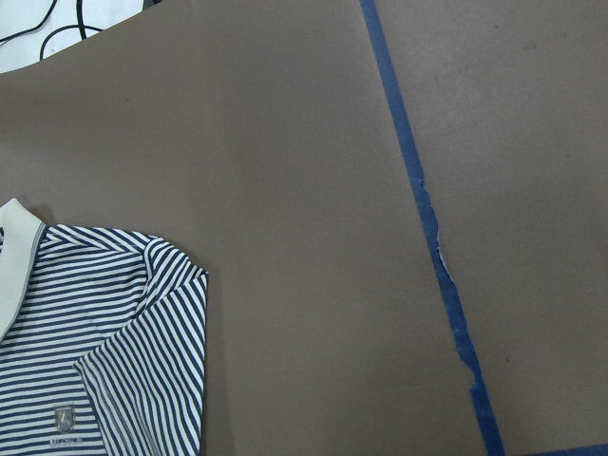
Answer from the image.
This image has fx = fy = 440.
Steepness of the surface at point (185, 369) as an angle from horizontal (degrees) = 4
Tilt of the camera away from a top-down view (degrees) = 20
